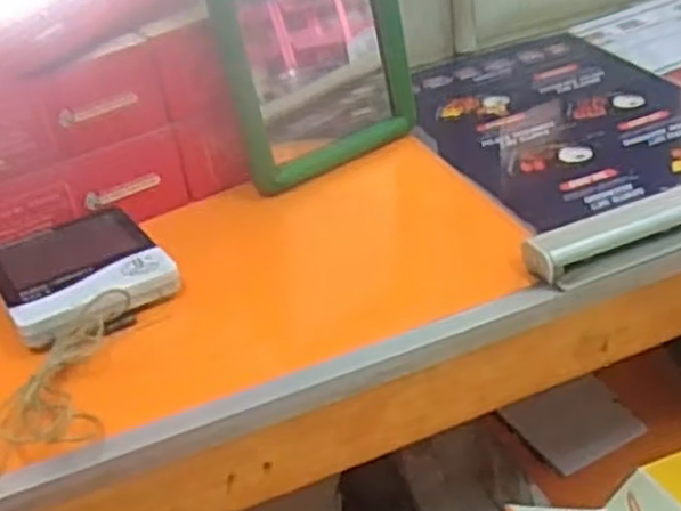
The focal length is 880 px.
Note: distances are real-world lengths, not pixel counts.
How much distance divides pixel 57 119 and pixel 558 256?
0.311 m

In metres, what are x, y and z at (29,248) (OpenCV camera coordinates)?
(-0.190, -0.005, 0.539)

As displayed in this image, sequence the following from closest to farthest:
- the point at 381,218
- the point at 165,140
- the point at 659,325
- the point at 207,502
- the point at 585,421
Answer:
the point at 207,502 → the point at 659,325 → the point at 165,140 → the point at 381,218 → the point at 585,421

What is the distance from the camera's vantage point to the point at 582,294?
48.2 cm

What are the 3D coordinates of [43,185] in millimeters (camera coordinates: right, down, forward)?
(-186, -44, 555)

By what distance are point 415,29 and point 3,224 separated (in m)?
0.400

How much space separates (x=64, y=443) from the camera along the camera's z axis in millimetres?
422

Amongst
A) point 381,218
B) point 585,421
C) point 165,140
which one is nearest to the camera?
point 165,140

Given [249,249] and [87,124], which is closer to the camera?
[87,124]

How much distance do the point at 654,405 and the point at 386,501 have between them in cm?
30.9

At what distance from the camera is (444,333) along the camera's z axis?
18.36 inches

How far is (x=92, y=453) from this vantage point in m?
0.423

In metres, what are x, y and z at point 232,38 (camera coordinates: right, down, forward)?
(-0.069, -0.139, 0.562)

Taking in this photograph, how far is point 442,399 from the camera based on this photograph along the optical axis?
0.482 metres

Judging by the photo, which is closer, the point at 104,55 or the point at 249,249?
the point at 104,55

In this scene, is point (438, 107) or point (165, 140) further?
point (438, 107)

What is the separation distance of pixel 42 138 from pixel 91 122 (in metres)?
0.031

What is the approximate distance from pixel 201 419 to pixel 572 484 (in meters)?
0.487

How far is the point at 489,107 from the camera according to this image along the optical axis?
0.682m

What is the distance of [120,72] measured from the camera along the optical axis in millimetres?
550

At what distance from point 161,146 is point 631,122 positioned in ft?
1.088

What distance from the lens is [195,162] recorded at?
23.31 inches

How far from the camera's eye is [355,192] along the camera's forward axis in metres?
0.647
